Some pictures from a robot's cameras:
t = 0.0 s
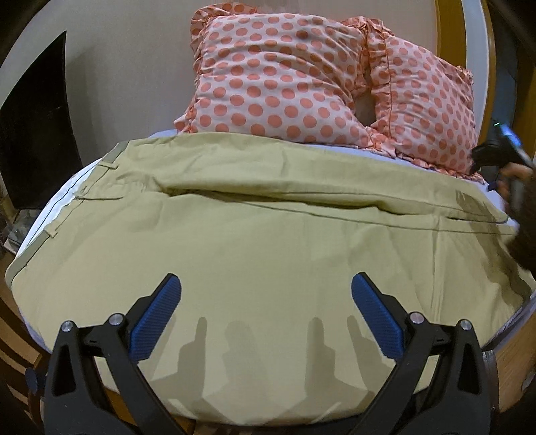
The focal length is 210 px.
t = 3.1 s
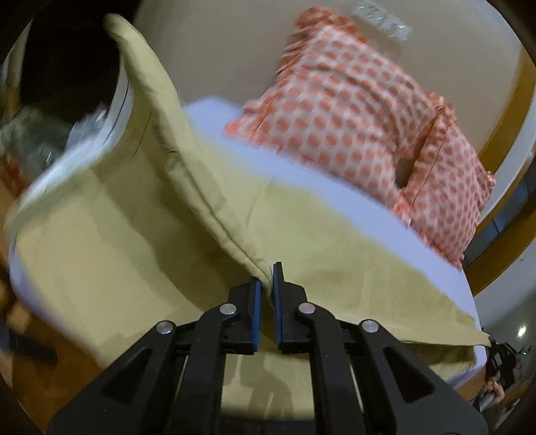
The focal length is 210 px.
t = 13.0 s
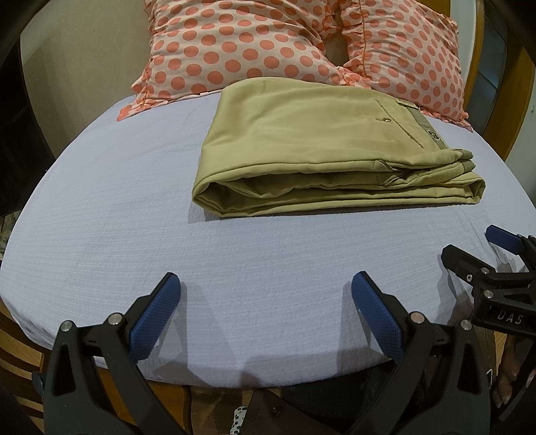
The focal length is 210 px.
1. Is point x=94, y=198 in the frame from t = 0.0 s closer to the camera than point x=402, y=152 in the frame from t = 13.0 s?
no
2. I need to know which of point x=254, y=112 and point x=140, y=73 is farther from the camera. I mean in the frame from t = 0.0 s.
point x=140, y=73
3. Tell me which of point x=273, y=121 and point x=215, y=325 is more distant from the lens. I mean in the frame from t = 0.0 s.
point x=273, y=121
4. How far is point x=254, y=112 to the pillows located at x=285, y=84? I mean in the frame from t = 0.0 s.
0.096 m
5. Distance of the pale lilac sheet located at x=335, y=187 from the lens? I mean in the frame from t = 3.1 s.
0.414 m
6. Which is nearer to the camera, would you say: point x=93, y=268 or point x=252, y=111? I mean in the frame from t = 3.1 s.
point x=93, y=268
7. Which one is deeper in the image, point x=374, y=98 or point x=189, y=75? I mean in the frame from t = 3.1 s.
point x=189, y=75
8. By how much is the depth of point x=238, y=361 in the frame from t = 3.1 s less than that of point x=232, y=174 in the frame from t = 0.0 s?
0.137 m
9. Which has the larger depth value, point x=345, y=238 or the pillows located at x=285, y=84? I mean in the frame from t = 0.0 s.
the pillows located at x=285, y=84
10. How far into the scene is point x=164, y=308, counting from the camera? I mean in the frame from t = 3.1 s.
0.113 m
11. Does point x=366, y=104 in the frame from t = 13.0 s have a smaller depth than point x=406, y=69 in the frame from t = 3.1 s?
yes
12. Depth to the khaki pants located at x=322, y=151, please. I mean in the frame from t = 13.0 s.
0.135 m
